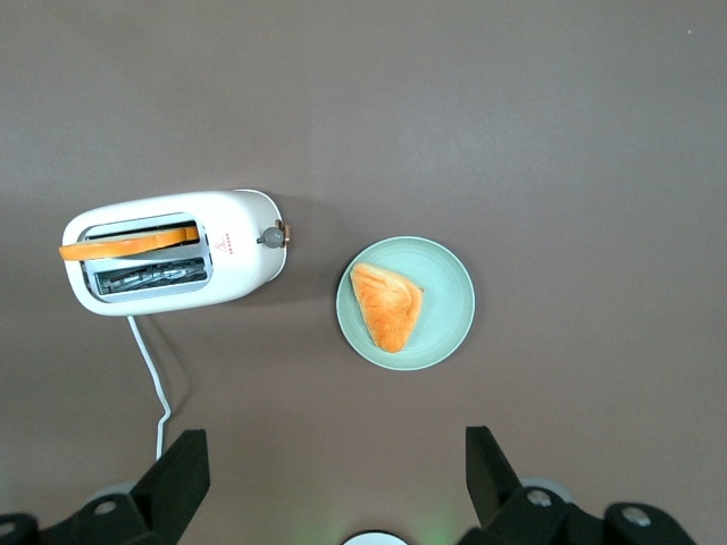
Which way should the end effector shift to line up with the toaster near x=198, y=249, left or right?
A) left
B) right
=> A)
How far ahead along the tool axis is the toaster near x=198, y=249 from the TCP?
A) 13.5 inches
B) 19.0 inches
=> A)
